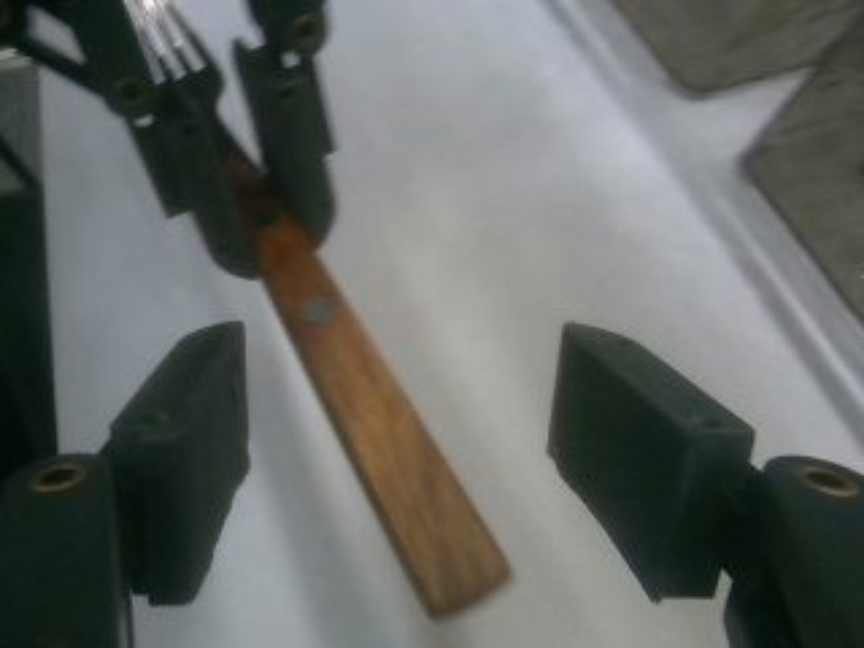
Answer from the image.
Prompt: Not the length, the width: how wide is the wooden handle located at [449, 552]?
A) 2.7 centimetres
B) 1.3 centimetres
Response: B

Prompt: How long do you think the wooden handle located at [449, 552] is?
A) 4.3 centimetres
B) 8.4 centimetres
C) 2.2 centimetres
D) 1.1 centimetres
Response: B

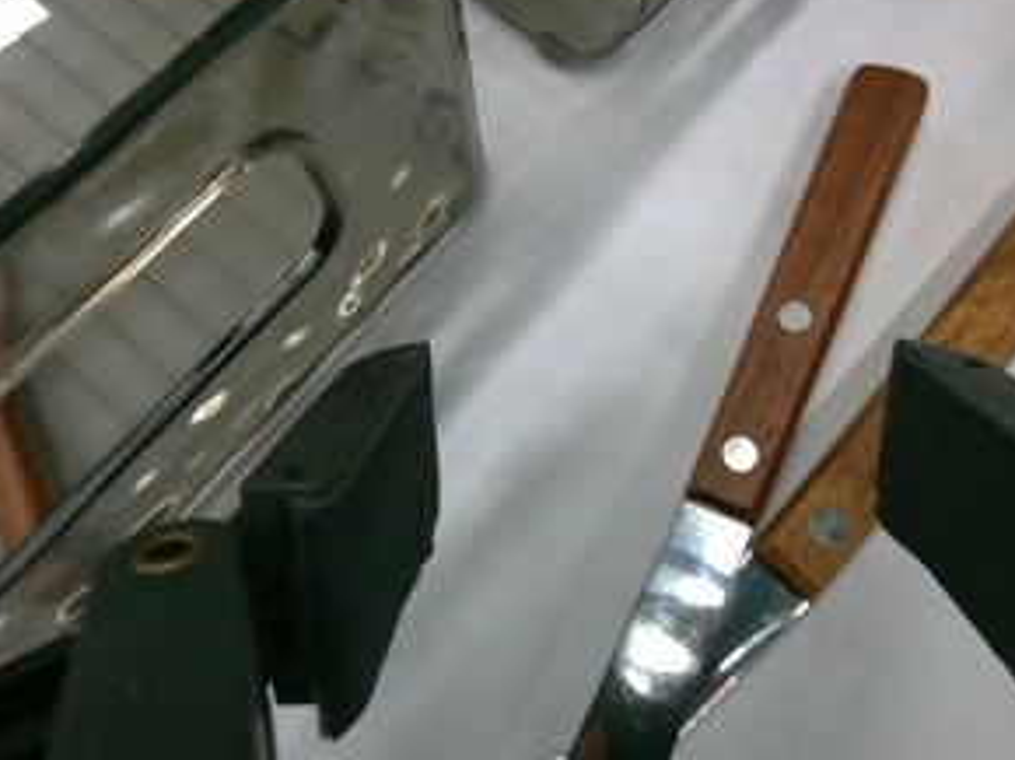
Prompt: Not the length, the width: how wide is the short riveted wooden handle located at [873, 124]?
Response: 1.3 centimetres

